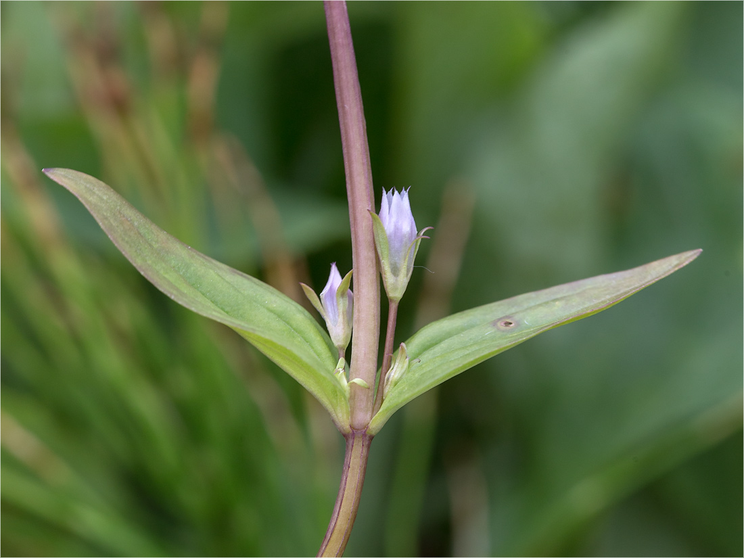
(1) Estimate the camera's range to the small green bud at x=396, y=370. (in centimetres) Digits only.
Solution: 10.0
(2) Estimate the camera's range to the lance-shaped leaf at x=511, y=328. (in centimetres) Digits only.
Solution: 10.2
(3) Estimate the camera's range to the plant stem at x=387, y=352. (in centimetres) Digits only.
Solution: 9.7
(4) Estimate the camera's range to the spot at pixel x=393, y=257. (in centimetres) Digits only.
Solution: 10.1
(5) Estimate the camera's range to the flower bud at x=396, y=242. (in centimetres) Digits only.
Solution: 10.2
